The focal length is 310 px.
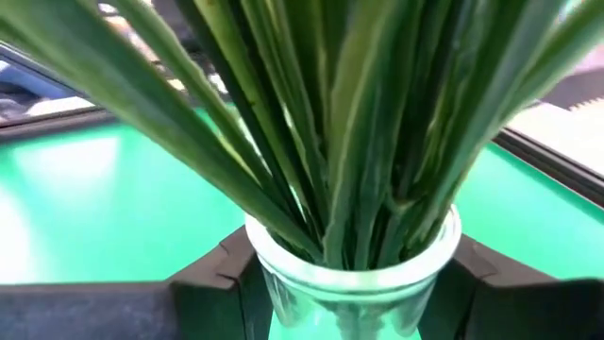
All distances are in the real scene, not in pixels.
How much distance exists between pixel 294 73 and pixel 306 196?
26mm

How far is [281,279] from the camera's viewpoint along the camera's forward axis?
69mm

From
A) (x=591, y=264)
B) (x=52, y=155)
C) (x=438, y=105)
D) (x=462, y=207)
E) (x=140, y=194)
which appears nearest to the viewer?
(x=438, y=105)

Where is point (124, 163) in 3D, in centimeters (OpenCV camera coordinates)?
(-26.4, -0.6, 45.6)

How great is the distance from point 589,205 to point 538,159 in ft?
0.24

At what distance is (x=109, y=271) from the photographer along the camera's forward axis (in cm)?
29.3

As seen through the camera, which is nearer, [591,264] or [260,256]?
[260,256]

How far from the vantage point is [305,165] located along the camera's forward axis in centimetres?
6.3

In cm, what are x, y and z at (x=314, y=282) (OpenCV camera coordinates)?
(0.3, 2.4, 6.5)

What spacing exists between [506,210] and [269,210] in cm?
34.3

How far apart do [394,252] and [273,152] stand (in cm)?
3.7

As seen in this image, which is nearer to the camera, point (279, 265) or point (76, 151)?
point (279, 265)

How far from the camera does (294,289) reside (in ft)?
0.23

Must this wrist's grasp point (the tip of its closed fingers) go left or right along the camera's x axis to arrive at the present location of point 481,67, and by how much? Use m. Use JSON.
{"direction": "right", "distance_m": 0.019}

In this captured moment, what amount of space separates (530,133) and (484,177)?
10.2 cm

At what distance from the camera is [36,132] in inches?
21.20

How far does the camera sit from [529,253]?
0.906 ft

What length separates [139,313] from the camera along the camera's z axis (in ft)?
0.11

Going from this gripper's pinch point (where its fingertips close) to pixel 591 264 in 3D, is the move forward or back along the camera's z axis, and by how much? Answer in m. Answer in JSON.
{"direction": "forward", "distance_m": 0.154}

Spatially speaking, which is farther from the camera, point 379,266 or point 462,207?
point 462,207

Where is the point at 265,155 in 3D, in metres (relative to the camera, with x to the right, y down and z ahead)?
(-0.007, -0.002, 0.061)

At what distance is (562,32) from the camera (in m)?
0.05

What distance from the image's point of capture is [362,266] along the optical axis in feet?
0.23

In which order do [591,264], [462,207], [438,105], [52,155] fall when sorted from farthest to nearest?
[52,155] → [462,207] → [591,264] → [438,105]

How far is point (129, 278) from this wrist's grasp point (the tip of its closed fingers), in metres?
0.26

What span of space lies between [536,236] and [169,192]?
0.41 meters

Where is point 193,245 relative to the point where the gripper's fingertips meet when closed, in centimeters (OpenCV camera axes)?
(-12.1, 6.1, 20.5)
